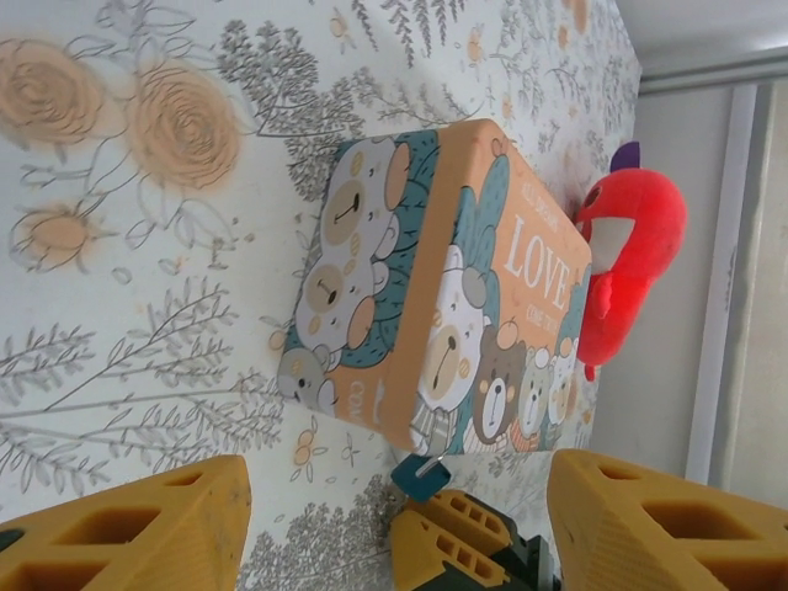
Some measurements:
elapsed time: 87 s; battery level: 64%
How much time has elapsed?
87 s
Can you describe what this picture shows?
A box decorated with cartoon bears and a red plush toy lie on a flower-patterned surface, with yellow gripper parts at the bottom of the view.
How much lateral travel brings the tool tip in line with the glossy red toy at x=628, y=246 in cm?
20.6 centimetres to the right
Tell me the along-axis distance from the gripper's tips to the glossy red toy at x=628, y=246. [cm]
33.7 centimetres
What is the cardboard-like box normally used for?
Holding or storing things, such as a gift
